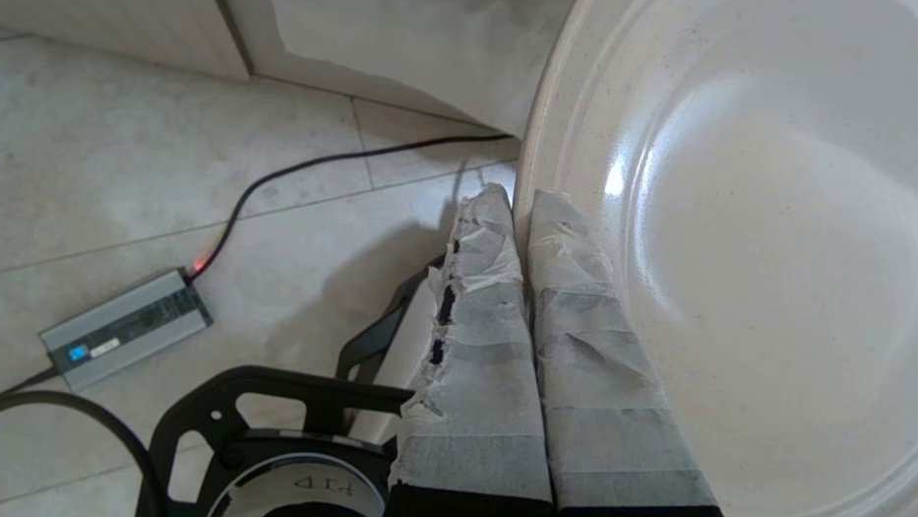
<question>Give your best guess for how wide the grey power brick located at (152, 317) is. Report lengths in meters. Roughly is fine. Tell me briefly.</question>
<answer>0.10 m, roughly.</answer>
